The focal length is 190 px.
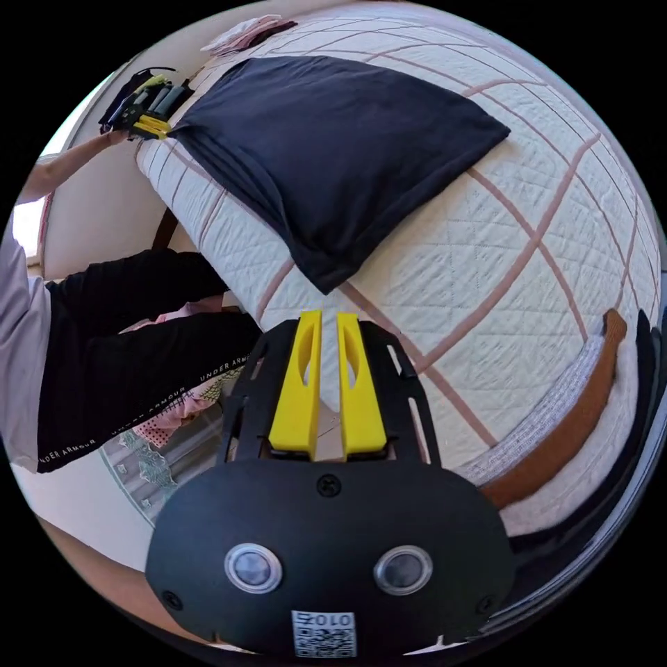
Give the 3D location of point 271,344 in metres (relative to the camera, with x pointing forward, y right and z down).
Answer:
(0.093, -0.032, 0.003)

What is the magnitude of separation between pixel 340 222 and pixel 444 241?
9.1 cm

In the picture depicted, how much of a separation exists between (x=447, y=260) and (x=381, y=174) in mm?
95

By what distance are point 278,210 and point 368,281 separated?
122 mm

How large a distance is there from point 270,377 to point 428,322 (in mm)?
135

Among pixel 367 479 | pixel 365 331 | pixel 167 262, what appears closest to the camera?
pixel 367 479

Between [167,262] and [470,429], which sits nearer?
[470,429]

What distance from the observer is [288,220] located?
0.547 ft

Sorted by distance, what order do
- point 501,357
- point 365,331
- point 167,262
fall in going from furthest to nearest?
point 167,262
point 501,357
point 365,331

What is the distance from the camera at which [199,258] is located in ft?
1.636

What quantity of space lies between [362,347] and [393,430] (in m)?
0.043

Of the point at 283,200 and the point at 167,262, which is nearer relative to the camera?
the point at 283,200

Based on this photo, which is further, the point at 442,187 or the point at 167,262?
the point at 167,262

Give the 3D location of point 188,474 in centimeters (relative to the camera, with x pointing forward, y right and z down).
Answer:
(56.4, -62.8, 57.9)

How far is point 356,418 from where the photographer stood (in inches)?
2.63

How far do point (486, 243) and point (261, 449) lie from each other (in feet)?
0.684

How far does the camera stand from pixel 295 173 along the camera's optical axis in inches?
6.07

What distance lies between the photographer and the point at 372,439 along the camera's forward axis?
0.199 ft

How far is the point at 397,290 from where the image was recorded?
0.158 meters

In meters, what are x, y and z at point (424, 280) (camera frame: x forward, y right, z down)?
(0.148, 0.076, -0.049)

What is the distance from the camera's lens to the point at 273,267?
0.629ft

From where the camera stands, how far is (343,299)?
0.175m

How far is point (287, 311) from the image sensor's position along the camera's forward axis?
19.8 centimetres
